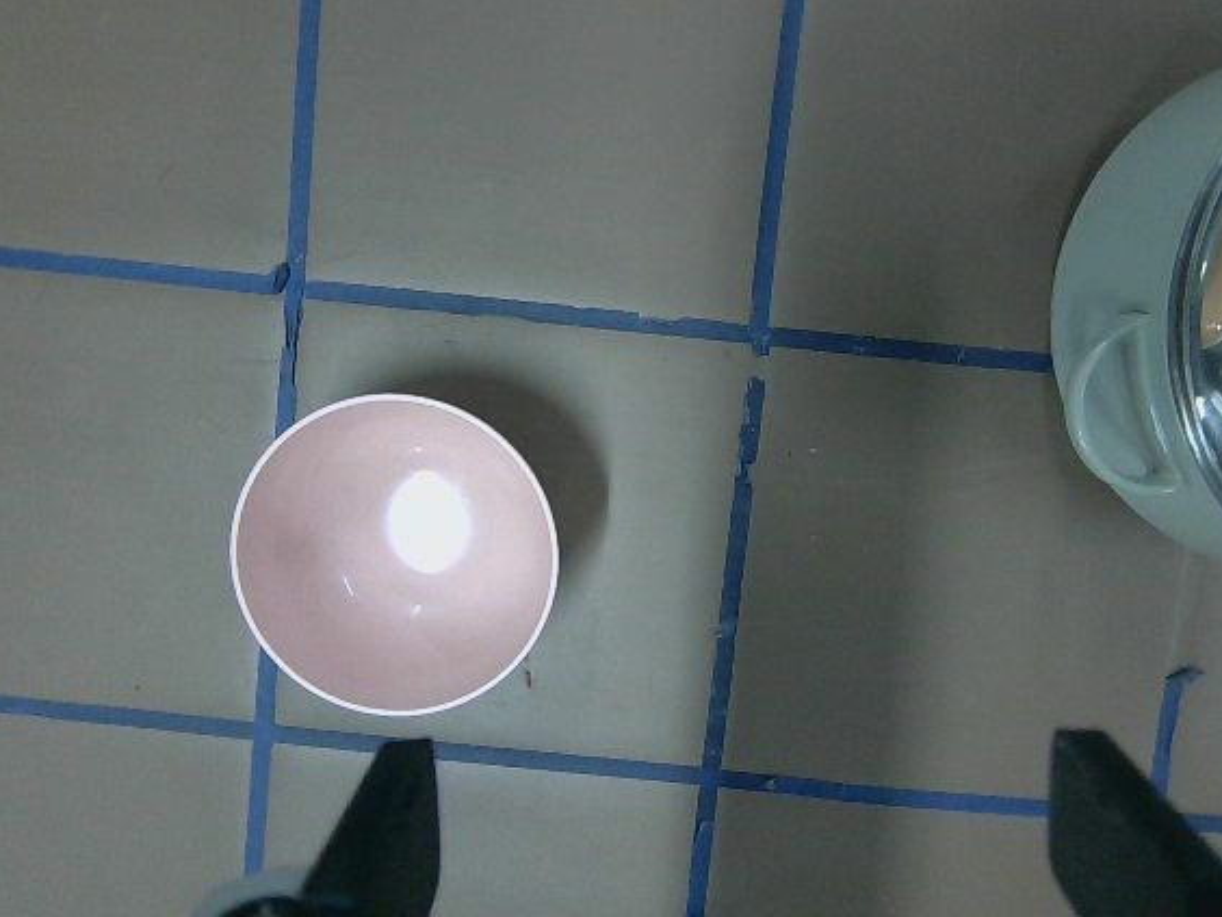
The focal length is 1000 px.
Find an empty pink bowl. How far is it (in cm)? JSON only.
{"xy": [393, 551], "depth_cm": 51.8}
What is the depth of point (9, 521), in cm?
52.6
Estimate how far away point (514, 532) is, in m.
0.51
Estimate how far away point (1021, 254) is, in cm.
50.9
